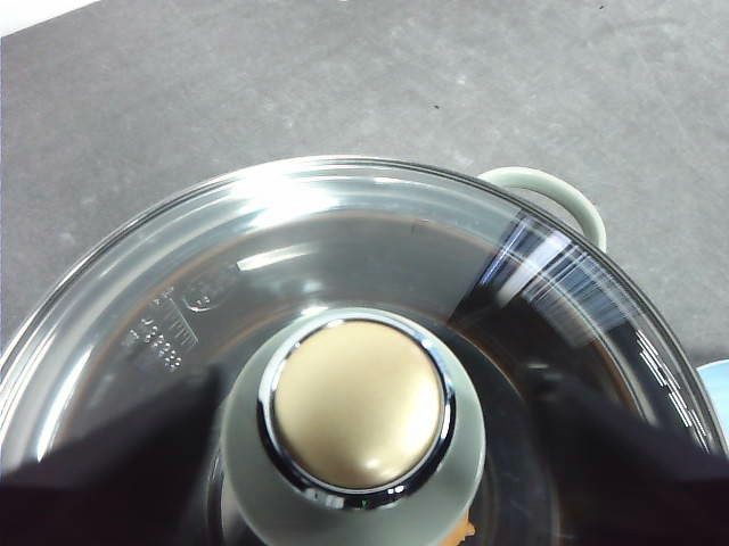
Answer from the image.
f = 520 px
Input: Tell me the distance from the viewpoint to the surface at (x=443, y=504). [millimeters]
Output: 132 mm
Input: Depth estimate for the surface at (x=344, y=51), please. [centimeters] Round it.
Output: 47 cm
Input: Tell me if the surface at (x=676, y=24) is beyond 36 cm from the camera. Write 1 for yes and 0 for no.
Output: 1
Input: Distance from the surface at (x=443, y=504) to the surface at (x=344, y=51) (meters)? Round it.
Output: 0.43 m
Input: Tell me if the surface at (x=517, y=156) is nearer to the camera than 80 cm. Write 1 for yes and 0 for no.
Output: 1
